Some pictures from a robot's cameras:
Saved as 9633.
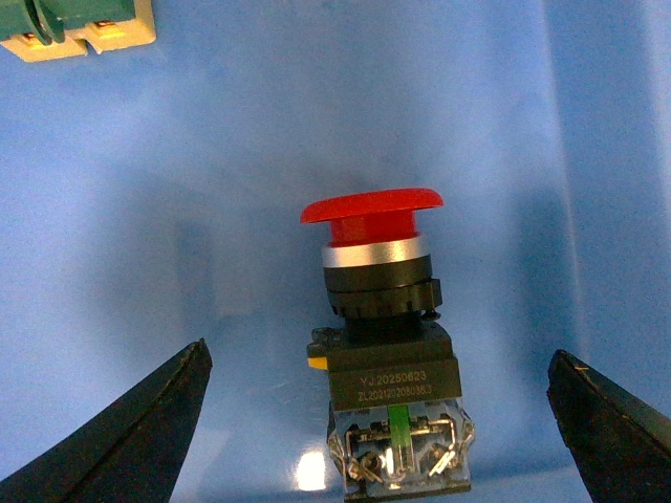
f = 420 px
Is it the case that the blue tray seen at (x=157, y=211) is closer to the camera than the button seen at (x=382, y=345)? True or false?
false
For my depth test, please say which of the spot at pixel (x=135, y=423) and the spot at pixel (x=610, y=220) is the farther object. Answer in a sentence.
Between the spot at pixel (x=135, y=423) and the spot at pixel (x=610, y=220), the object deeper in the scene is the spot at pixel (x=610, y=220).
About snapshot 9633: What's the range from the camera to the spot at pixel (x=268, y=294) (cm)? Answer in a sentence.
From where the picture was taken, the spot at pixel (x=268, y=294) is about 13.4 centimeters away.
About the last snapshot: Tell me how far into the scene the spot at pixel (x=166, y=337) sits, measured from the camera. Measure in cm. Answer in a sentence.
Looking through the camera, the spot at pixel (x=166, y=337) is about 13.4 centimeters away.
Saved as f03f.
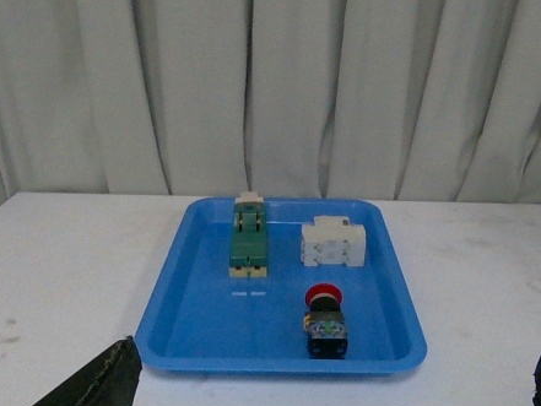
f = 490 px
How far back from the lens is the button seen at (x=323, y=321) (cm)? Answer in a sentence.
The range from the camera to the button seen at (x=323, y=321) is 44.9 centimeters.
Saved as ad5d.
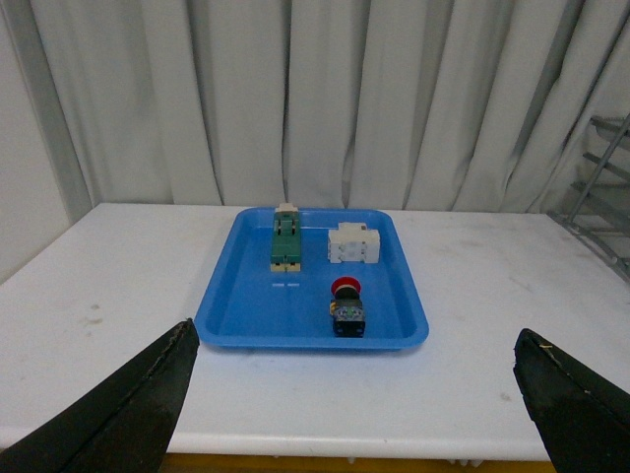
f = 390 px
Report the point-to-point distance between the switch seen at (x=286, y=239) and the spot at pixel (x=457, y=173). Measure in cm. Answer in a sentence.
From the switch seen at (x=286, y=239) to the spot at pixel (x=457, y=173) it is 34.1 centimeters.
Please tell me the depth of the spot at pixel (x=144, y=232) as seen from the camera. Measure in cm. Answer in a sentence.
The range from the camera to the spot at pixel (x=144, y=232) is 66.9 centimeters.
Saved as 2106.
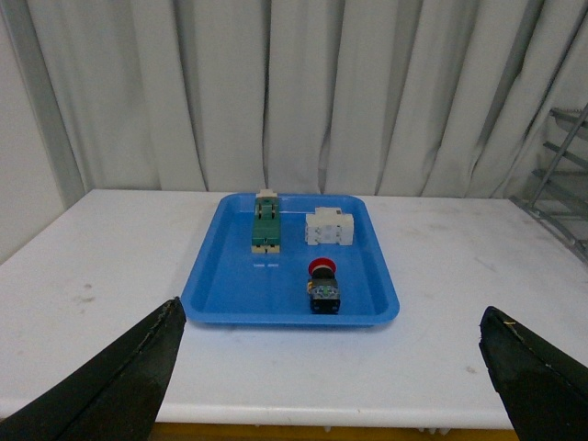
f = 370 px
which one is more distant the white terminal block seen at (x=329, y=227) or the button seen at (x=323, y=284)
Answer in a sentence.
From the camera's viewpoint, the farther of the white terminal block seen at (x=329, y=227) and the button seen at (x=323, y=284) is the white terminal block.
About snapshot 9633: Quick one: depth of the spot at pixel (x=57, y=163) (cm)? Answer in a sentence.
The depth of the spot at pixel (x=57, y=163) is 13.6 centimeters.
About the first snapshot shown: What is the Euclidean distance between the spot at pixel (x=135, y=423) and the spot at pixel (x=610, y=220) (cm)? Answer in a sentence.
Taking depth into account, the spot at pixel (x=135, y=423) and the spot at pixel (x=610, y=220) are 13.0 centimeters apart.
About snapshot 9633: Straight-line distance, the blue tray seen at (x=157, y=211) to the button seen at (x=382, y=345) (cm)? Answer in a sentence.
distance from the blue tray seen at (x=157, y=211) to the button seen at (x=382, y=345) is roughly 8.5 centimeters
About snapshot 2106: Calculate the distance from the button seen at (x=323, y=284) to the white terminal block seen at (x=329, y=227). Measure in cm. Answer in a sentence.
Measured point to point, the button seen at (x=323, y=284) and the white terminal block seen at (x=329, y=227) are 14.0 centimeters apart.
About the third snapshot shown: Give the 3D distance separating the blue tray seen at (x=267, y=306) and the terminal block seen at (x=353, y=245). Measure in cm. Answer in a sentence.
Taking depth into account, the blue tray seen at (x=267, y=306) and the terminal block seen at (x=353, y=245) are 16.1 centimeters apart.
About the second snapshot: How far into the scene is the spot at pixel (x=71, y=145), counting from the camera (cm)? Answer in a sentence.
Along the camera's viewing axis, the spot at pixel (x=71, y=145) is 72.8 centimeters out.
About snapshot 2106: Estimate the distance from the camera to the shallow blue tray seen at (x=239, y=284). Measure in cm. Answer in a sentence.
The shallow blue tray seen at (x=239, y=284) is at a depth of 51.0 centimeters.
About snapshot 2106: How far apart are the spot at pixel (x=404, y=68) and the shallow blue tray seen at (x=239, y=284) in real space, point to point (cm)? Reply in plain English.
Straight-line distance, the spot at pixel (x=404, y=68) to the shallow blue tray seen at (x=239, y=284): 44.6 centimeters.
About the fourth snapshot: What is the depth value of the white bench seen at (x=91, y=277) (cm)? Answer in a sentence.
The estimated depth of the white bench seen at (x=91, y=277) from the camera is 51.8 centimeters.
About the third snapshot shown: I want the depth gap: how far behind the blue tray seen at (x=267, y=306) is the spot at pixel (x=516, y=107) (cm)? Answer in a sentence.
The camera's distance to the spot at pixel (x=516, y=107) is greater than its distance to the blue tray seen at (x=267, y=306) by 11.7 centimeters.
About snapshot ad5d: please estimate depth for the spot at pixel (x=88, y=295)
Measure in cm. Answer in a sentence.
The spot at pixel (x=88, y=295) appears at a camera distance of 52.2 centimeters.
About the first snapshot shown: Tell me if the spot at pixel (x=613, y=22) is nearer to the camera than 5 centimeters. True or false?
false
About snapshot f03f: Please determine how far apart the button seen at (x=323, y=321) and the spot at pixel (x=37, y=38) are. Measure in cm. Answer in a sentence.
The button seen at (x=323, y=321) and the spot at pixel (x=37, y=38) sit about 51.4 centimeters from each other.
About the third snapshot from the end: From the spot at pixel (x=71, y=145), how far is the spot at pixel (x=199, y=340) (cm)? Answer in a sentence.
The spot at pixel (x=199, y=340) lies at a distance from the spot at pixel (x=71, y=145) of about 40.0 centimeters.
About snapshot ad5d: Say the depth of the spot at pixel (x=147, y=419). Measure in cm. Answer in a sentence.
The depth of the spot at pixel (x=147, y=419) is 7.7 centimeters.
